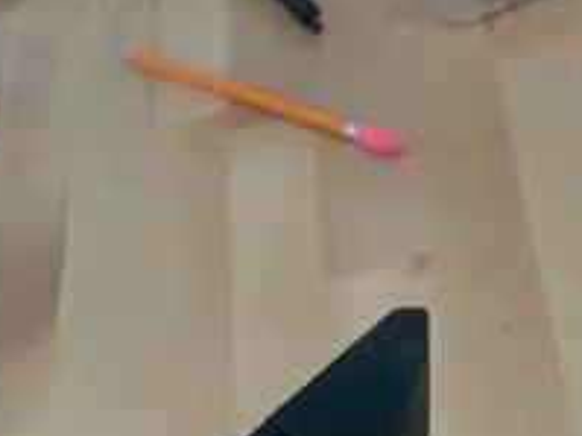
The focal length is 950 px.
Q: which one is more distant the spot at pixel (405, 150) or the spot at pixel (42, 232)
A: The spot at pixel (42, 232)
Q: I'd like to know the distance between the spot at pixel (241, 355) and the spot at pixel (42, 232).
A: 5.9 in
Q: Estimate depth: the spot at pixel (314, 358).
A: 16.3 in
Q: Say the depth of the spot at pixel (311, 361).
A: 16.3 in
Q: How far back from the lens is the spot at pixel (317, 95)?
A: 19.2 in
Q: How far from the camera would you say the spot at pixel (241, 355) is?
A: 17.0 in
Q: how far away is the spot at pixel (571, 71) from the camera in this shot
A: 17.0 in
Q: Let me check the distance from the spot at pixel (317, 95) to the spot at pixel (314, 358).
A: 5.7 in
